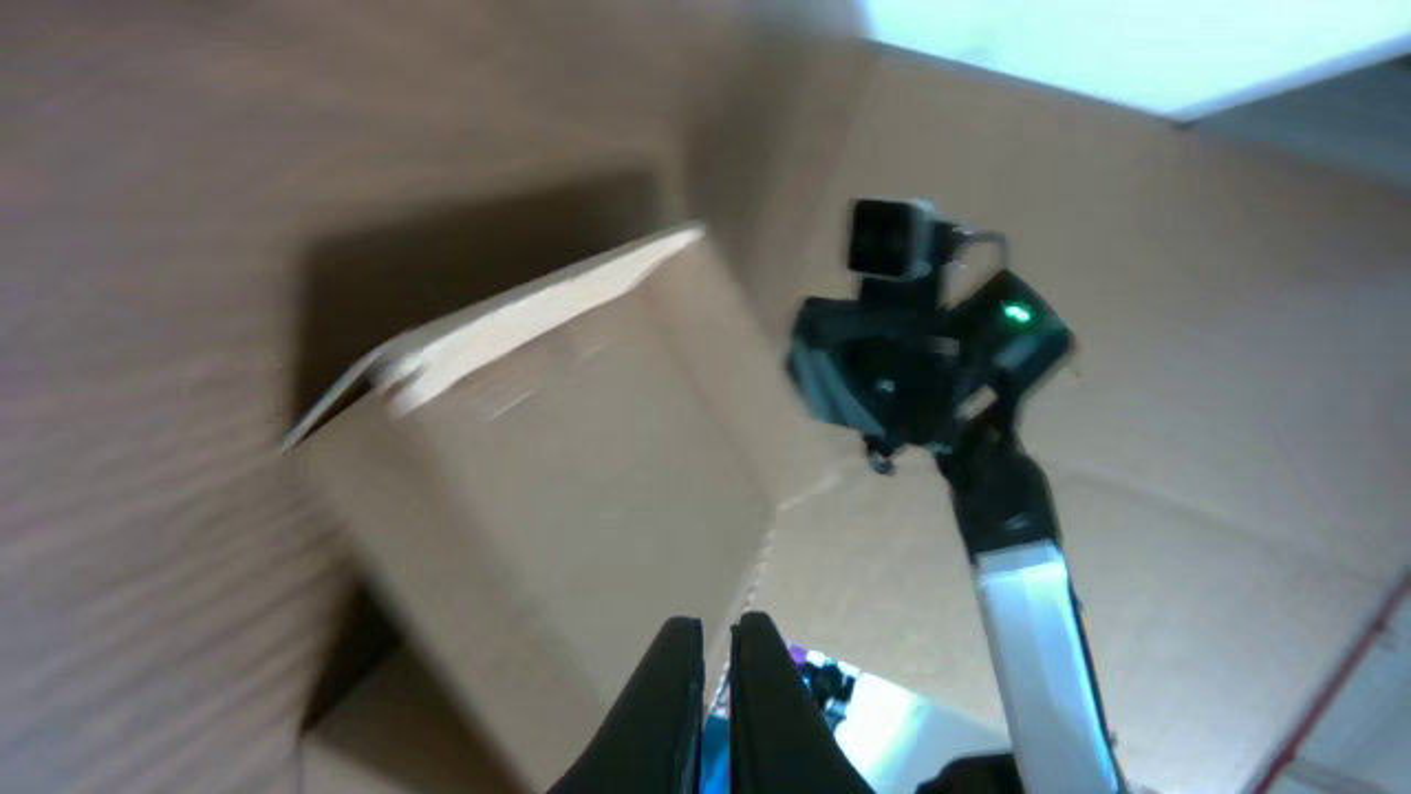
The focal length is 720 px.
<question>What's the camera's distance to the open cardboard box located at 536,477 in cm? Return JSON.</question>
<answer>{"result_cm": 21.5}</answer>
